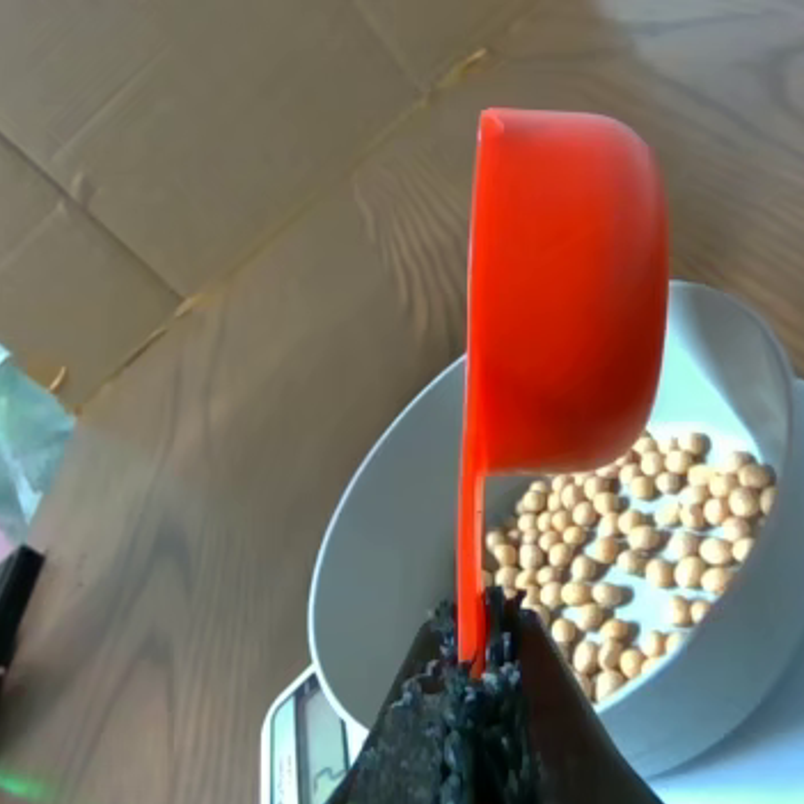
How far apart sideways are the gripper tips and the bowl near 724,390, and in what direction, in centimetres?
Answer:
Lining my fingers up with the bowl near 724,390 takes a sideways move of 6.1 cm to the right.
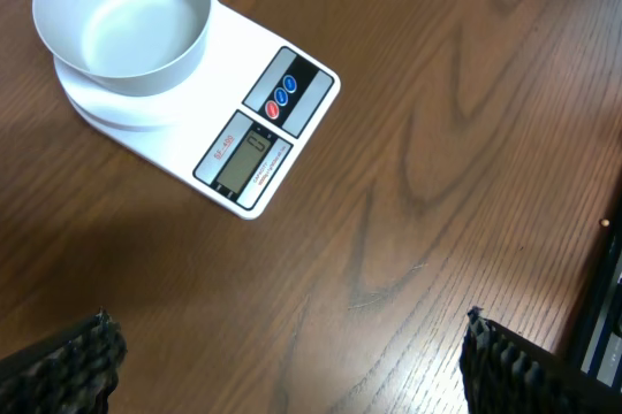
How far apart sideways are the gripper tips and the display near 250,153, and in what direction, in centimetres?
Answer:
Lining my fingers up with the display near 250,153 takes a sideways move of 3.6 cm to the left.
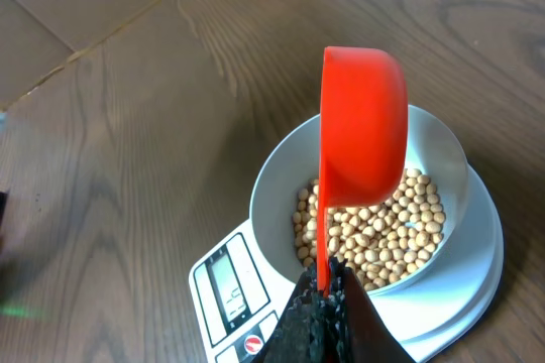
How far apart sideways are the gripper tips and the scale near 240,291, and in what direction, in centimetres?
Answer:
Lining my fingers up with the scale near 240,291 takes a sideways move of 5.9 cm to the left.
